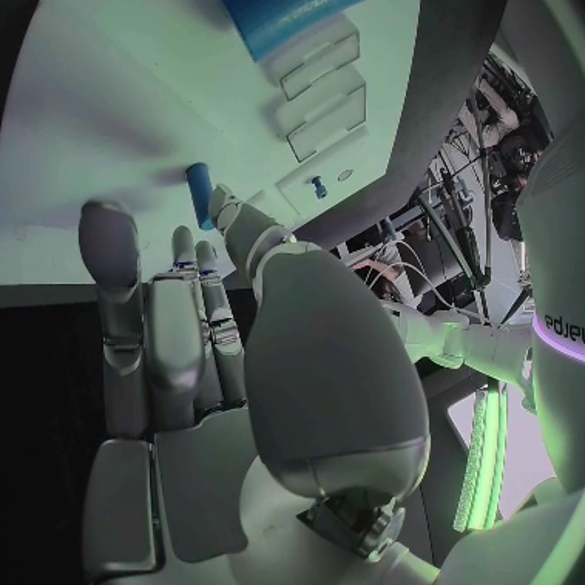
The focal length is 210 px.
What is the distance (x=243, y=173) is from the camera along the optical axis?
17.7 cm

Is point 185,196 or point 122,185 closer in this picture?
point 122,185

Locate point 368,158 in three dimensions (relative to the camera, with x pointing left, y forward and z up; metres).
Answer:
(-0.107, 0.252, 0.143)

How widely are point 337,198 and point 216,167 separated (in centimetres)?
22.5

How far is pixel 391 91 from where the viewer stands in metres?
0.154

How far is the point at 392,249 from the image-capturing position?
146.1 centimetres

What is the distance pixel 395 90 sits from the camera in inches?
6.05

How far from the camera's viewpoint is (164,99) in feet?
0.267

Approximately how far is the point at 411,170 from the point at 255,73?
1.347ft

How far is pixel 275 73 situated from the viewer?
0.325ft

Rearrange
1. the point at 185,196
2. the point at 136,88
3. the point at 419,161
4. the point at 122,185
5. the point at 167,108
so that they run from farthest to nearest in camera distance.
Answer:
the point at 419,161
the point at 185,196
the point at 122,185
the point at 167,108
the point at 136,88

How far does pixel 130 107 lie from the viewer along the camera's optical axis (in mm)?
72

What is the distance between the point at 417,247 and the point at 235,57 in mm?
1660

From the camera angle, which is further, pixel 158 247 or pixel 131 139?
pixel 158 247

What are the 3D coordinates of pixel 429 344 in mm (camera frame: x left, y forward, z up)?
(-305, 405, -92)

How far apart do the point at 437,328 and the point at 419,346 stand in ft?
0.270

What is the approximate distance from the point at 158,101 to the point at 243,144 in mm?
75

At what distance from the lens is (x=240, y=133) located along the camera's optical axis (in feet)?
0.443

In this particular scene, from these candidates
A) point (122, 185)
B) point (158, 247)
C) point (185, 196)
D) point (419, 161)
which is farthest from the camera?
point (419, 161)

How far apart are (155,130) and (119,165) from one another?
33 mm

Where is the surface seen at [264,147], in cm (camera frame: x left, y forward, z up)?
(2.1, 16.1, 10.1)

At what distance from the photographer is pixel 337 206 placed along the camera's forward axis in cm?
37.4
